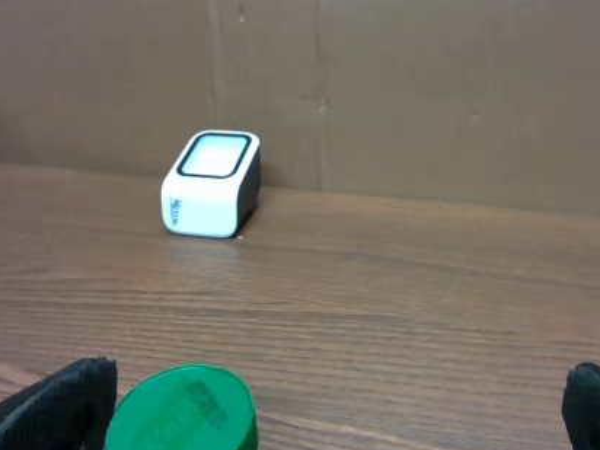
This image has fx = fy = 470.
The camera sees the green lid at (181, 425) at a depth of 21 cm.
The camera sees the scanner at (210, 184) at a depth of 52 cm.
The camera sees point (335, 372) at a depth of 35 cm.
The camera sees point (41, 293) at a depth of 46 cm.
